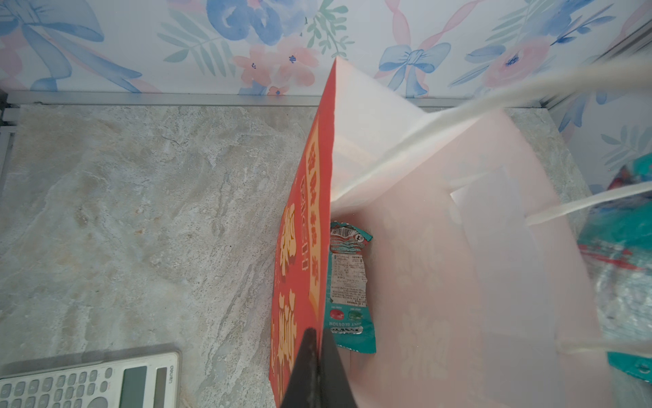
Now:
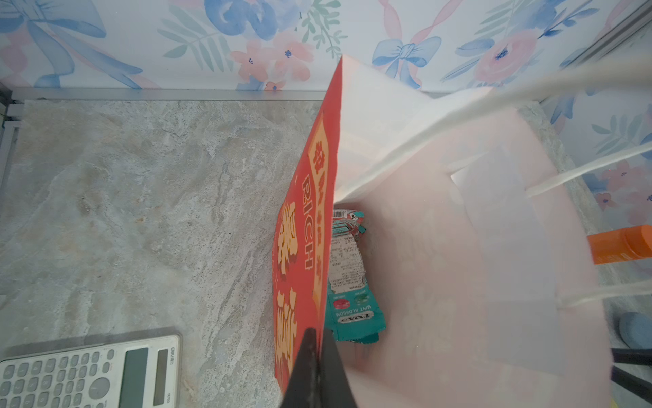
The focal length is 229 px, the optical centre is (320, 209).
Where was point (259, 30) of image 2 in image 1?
[263, 35]
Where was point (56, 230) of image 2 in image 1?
[53, 242]
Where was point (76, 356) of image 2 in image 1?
[74, 375]
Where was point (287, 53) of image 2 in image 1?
[292, 58]
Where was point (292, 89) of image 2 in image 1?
[296, 94]
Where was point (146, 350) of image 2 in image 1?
[144, 368]
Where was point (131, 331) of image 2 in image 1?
[130, 348]
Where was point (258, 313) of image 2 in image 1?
[259, 330]
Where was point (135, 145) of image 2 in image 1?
[134, 152]
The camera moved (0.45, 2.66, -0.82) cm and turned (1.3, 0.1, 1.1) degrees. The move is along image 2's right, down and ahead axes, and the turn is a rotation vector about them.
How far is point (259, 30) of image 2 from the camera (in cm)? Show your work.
In image 1: (263, 35)
Lens distortion: small, but non-square pixels can throw off triangulation
Estimated depth ≈ 36.4 cm
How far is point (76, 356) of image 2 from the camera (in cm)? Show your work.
In image 1: (74, 375)
Lens distortion: small, but non-square pixels can throw off triangulation
Estimated depth ≈ 24.8 cm
